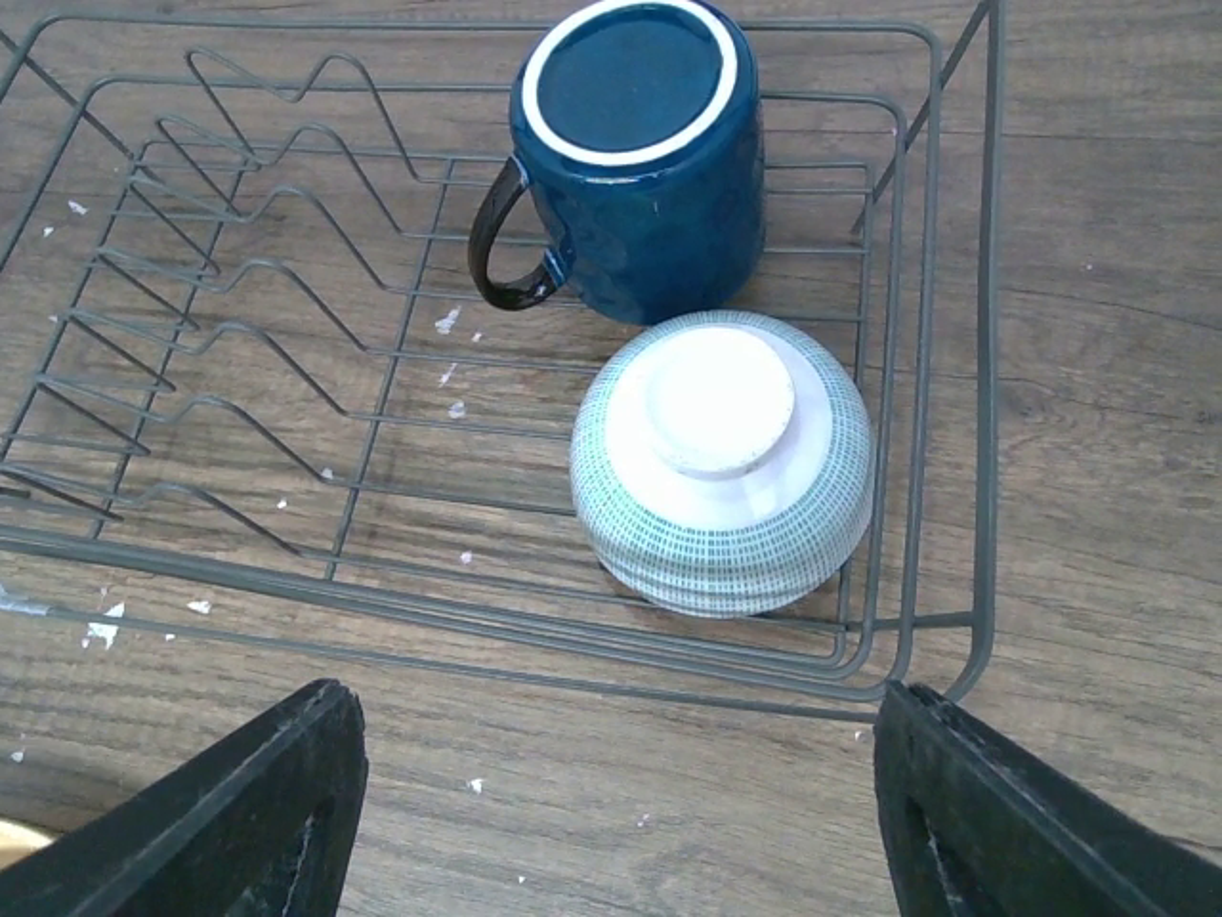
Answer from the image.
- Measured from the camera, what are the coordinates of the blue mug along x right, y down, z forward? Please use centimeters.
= (0.9, -11.2, 23.5)
